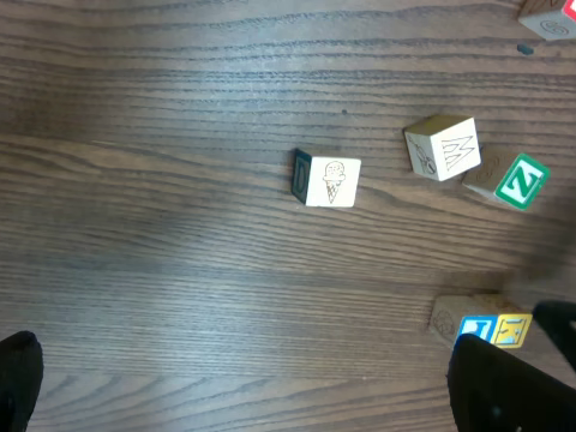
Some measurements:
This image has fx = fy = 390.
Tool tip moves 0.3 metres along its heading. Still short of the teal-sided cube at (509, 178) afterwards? no
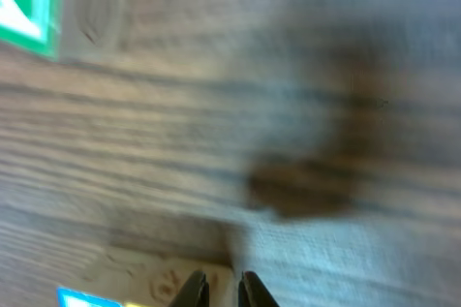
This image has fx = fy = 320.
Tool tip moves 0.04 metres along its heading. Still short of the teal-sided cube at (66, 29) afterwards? yes
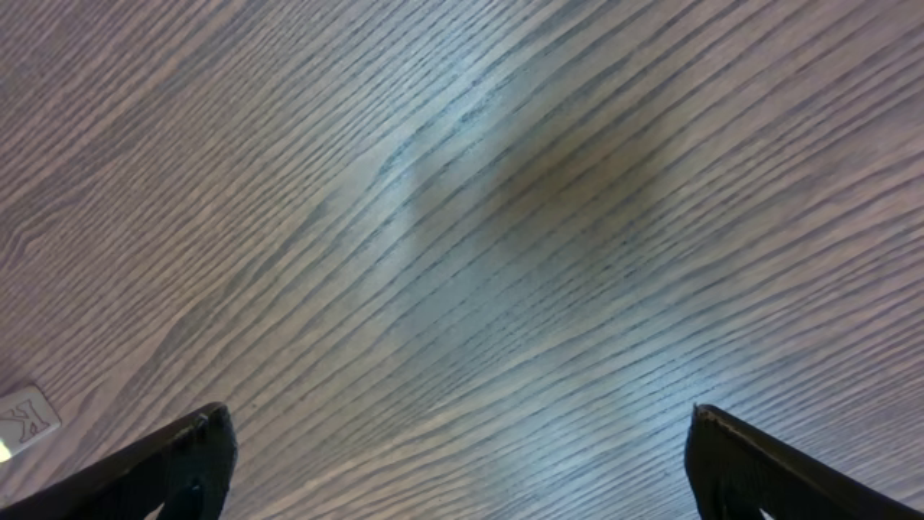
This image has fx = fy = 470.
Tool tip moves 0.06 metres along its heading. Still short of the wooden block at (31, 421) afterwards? yes
